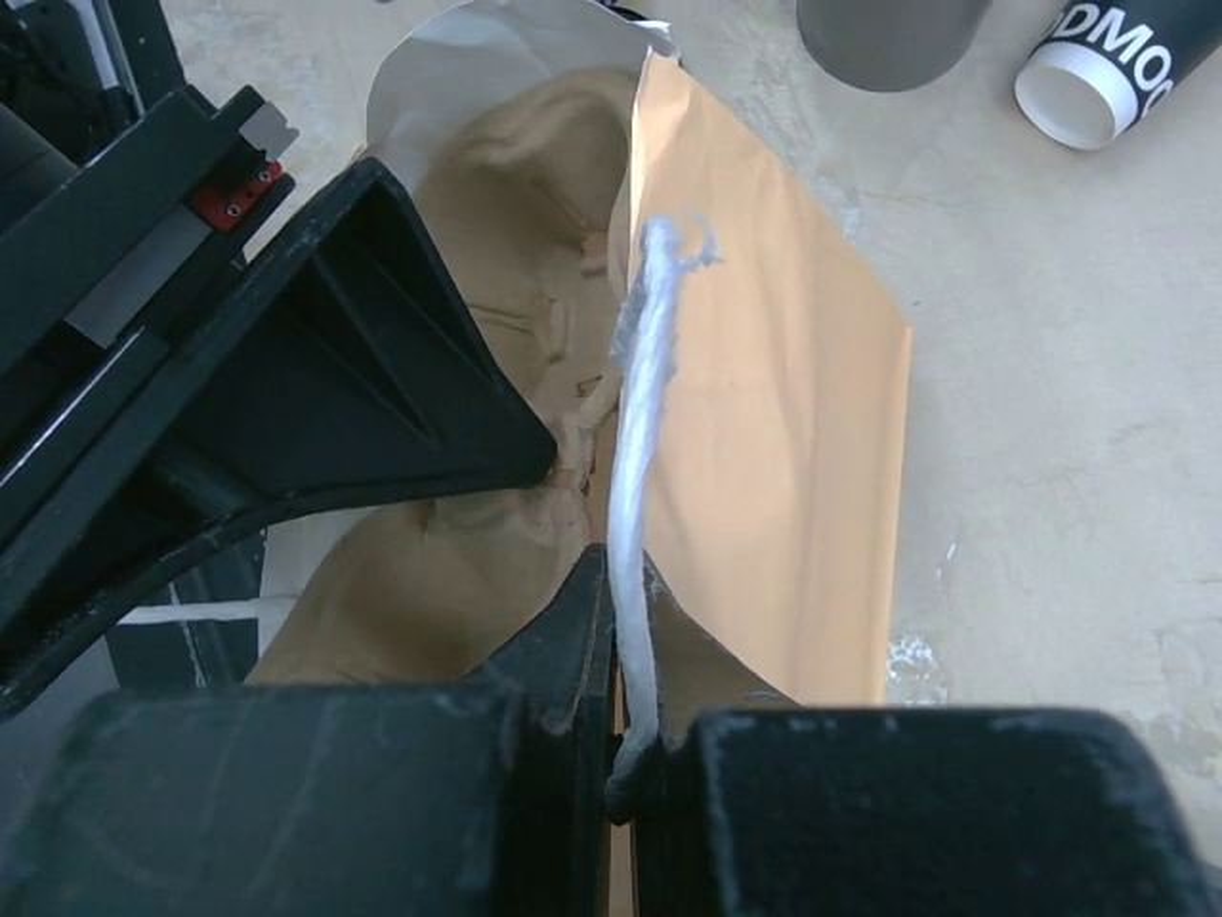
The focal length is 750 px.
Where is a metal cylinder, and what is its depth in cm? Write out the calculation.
Position in the image: (884, 46)
Endpoints: (806, 45), (967, 45)
Size in pixels = 967 - 806 = 161 px
Real size ≈ 8.8 cm
Depth = focal length * real size / size in pixels = 750 * 8.8 / 161 = 41.0 cm
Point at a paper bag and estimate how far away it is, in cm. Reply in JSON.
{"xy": [774, 486], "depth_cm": 18.7}
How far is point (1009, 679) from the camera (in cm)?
40.5
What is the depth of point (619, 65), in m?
0.191
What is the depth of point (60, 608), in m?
0.095
